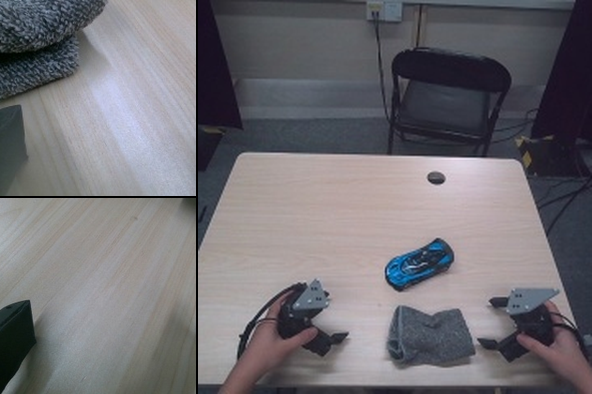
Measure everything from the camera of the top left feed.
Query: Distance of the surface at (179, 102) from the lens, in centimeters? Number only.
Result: 11.1
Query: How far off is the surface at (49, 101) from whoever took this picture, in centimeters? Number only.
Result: 11.4
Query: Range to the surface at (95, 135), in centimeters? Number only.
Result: 10.4
